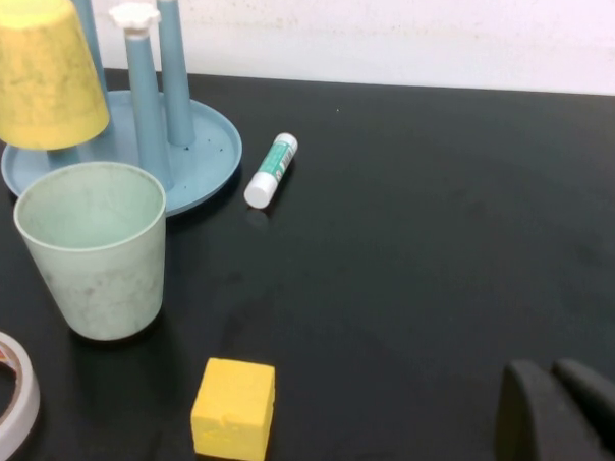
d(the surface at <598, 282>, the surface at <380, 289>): 14.4 centimetres
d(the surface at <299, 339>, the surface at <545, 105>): 36.9 centimetres
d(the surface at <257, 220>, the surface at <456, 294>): 14.5 centimetres
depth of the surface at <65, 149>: 43.7 centimetres
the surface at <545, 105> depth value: 58.6 centimetres
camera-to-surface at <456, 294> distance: 39.3 centimetres
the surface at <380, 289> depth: 39.3 centimetres
